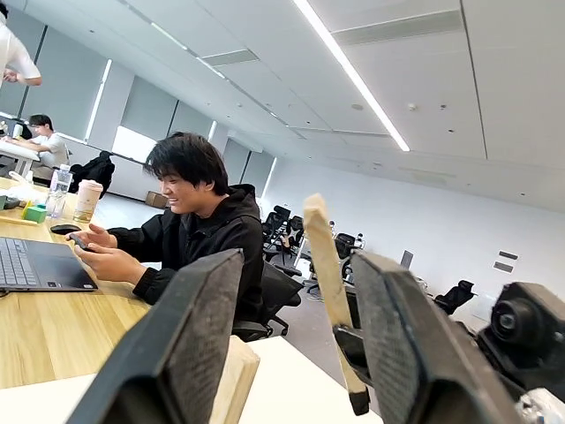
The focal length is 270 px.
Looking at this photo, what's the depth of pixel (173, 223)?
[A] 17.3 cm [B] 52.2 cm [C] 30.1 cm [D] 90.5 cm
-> [D] 90.5 cm
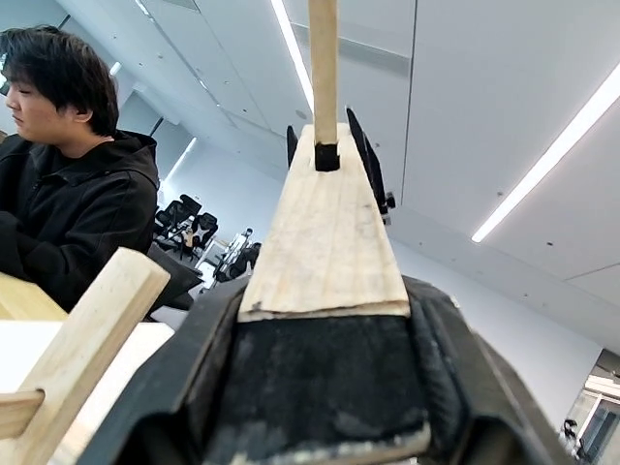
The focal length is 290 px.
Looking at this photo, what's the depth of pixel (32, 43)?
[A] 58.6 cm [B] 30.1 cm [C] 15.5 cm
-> [A] 58.6 cm
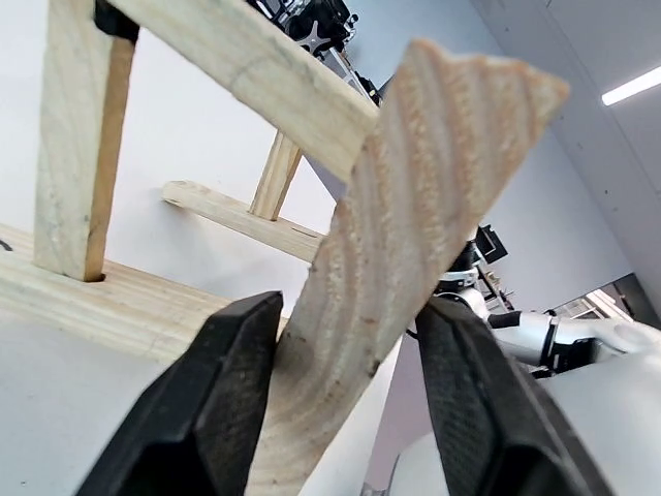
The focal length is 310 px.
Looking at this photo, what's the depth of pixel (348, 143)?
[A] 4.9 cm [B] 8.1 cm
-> [B] 8.1 cm
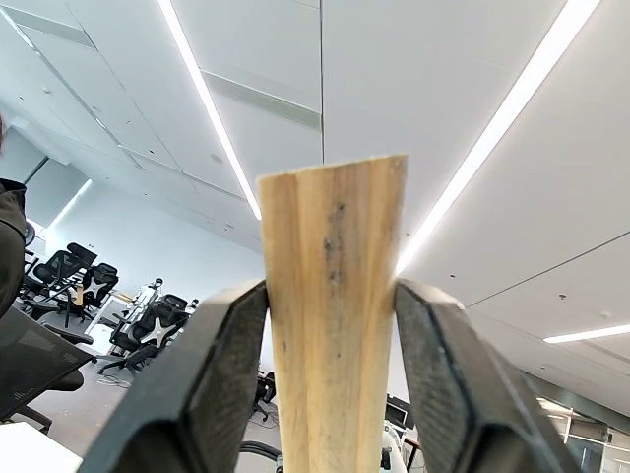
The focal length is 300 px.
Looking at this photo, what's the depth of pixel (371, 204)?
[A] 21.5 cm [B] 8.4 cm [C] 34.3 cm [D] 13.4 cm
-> [B] 8.4 cm
